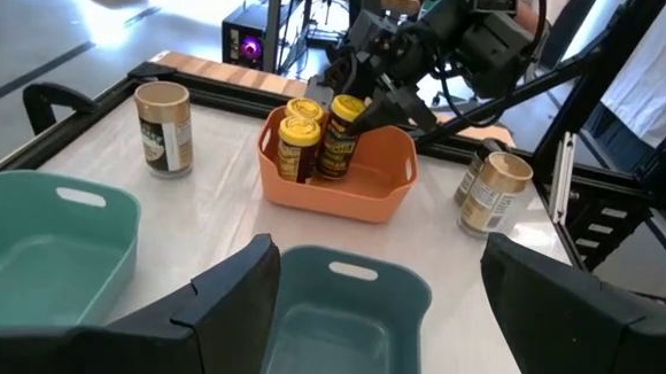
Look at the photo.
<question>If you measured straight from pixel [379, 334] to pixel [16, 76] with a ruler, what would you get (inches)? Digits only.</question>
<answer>105.0</answer>
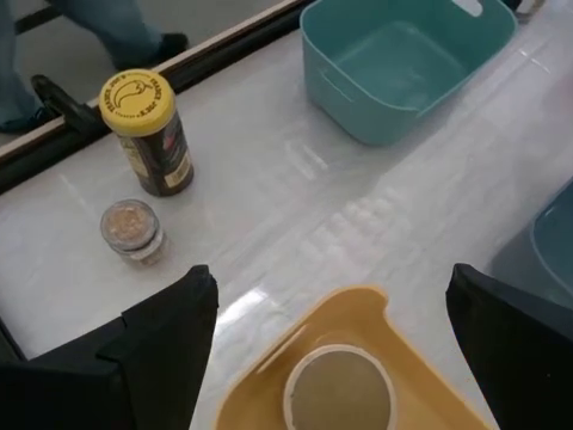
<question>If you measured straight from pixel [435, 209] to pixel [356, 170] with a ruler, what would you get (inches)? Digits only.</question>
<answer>3.4</answer>
